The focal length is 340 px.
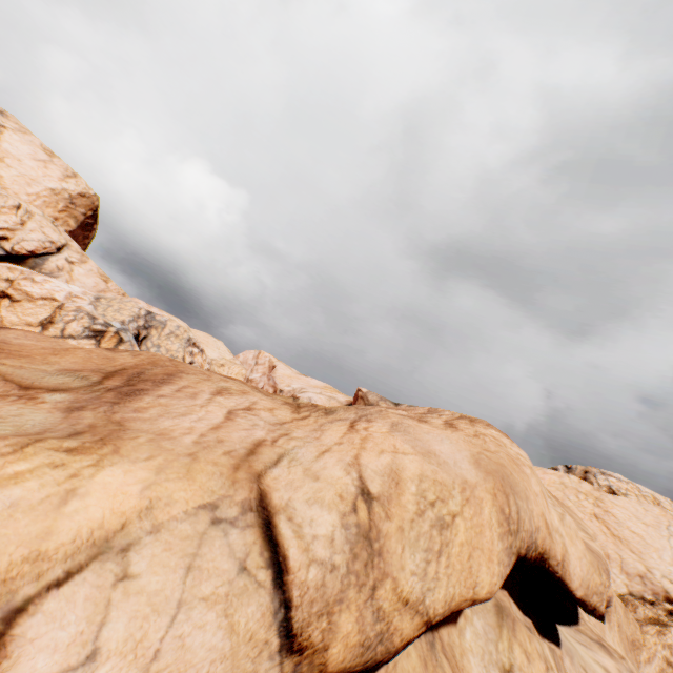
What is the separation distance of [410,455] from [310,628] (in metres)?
2.90

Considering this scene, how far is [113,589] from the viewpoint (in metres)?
2.73

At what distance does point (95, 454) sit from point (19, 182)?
67.4 meters

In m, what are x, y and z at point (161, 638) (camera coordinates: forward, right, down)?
(2.80, -1.46, 2.52)

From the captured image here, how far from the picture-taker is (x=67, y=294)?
3023cm

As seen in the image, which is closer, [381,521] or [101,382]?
[381,521]

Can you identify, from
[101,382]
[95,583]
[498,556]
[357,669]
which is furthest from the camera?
[101,382]

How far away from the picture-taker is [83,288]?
112 ft

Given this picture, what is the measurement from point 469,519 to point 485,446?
225 cm

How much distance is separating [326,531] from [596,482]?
3550 inches

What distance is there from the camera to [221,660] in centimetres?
300

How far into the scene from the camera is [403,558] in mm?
4266

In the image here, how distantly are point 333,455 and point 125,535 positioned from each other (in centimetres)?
311

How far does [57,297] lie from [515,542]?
122 feet

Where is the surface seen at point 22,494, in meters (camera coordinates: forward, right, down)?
(2.65, -2.47, 1.25)

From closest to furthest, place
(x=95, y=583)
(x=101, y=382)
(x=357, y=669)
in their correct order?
(x=95, y=583) → (x=357, y=669) → (x=101, y=382)

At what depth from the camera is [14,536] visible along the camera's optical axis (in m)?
2.46

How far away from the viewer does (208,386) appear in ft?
21.9

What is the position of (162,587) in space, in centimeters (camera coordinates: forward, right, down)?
(294, -152, 219)

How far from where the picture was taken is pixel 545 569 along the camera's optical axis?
252 inches

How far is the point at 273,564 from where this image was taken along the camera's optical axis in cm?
358
